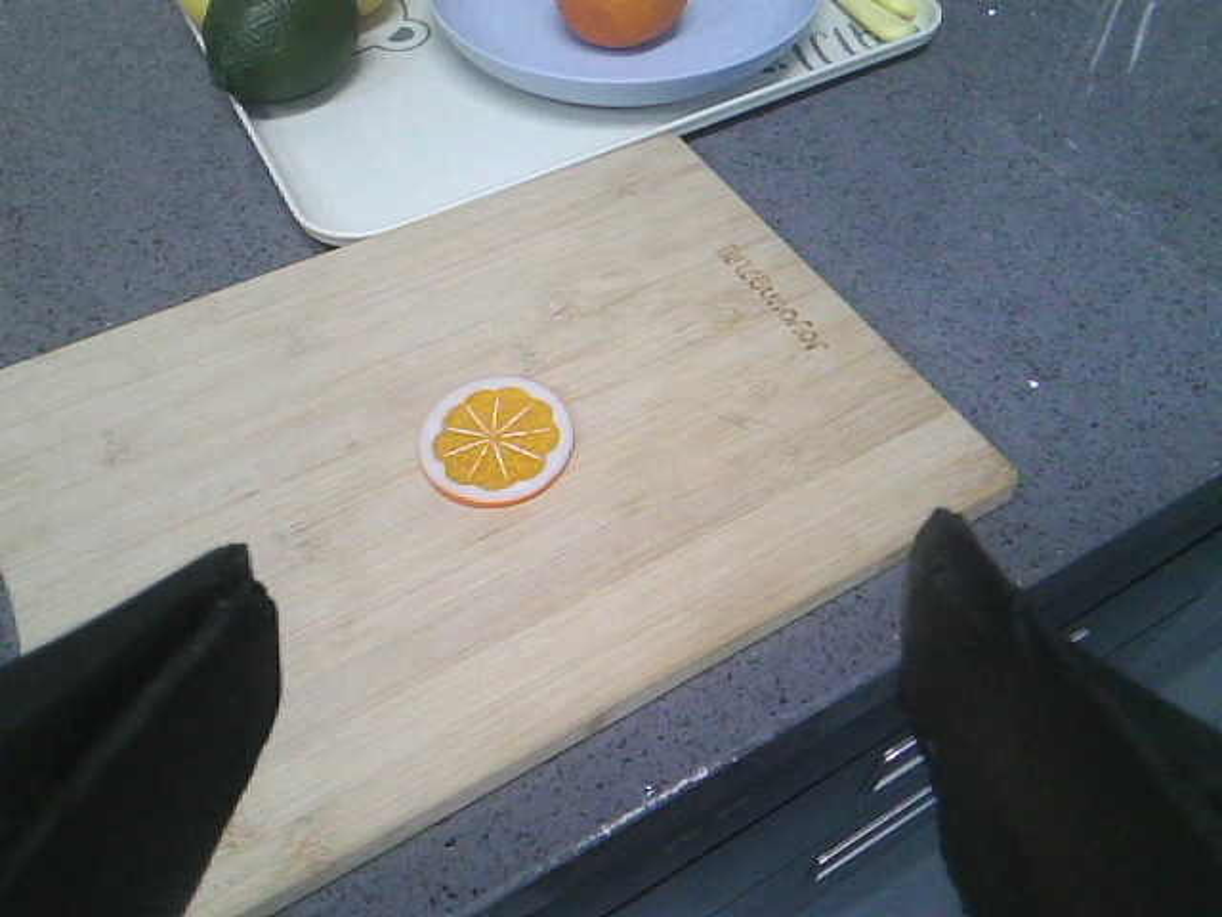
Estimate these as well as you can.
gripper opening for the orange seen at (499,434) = 56 mm
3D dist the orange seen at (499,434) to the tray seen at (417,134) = 217 mm
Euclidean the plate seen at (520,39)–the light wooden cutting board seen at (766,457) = 327 mm
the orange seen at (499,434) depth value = 348 mm
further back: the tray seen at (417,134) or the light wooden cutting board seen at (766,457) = The tray
